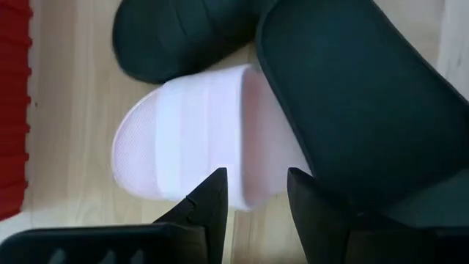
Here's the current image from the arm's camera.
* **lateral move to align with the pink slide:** left by 3 centimetres
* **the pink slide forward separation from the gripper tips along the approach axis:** 5 centimetres
